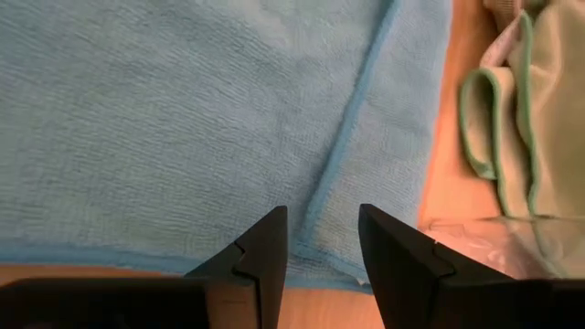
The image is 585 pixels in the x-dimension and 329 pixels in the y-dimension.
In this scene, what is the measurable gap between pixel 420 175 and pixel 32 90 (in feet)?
0.526

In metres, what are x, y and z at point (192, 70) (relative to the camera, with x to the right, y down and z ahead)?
(-0.038, -0.036, 0.111)

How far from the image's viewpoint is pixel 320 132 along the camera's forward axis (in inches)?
5.56

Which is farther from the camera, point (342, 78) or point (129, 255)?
point (342, 78)

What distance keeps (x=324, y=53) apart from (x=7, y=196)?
131 mm

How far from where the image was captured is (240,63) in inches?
4.79

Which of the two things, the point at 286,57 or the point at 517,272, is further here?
the point at 517,272

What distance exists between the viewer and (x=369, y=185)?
14.6 cm

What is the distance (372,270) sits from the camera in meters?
0.091

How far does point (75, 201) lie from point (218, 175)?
45 millimetres

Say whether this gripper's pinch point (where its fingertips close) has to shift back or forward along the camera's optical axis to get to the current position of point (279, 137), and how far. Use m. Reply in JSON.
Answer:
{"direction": "forward", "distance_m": 0.020}

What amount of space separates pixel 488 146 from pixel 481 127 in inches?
0.65

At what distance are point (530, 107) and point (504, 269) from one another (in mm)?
123

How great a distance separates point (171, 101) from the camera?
0.348 ft

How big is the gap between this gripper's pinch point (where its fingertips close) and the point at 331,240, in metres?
0.035

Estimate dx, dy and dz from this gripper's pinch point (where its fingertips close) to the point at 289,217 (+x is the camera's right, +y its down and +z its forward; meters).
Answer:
(-0.012, 0.004, 0.018)

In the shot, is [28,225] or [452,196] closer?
[28,225]

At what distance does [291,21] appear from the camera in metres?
0.137

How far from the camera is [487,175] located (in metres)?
0.213

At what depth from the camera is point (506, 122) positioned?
221mm

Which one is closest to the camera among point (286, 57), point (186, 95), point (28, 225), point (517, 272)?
point (28, 225)

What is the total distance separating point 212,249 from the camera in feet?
0.360

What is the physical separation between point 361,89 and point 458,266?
0.110 meters

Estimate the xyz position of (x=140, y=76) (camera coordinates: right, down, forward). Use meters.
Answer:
(-0.053, -0.031, 0.101)

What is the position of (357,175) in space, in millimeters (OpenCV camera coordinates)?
(31, 4, 146)

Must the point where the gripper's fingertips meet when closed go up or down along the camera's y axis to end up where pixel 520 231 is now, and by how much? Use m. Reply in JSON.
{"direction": "down", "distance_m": 0.034}

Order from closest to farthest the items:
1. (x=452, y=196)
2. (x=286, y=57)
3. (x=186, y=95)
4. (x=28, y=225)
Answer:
(x=28, y=225)
(x=186, y=95)
(x=286, y=57)
(x=452, y=196)
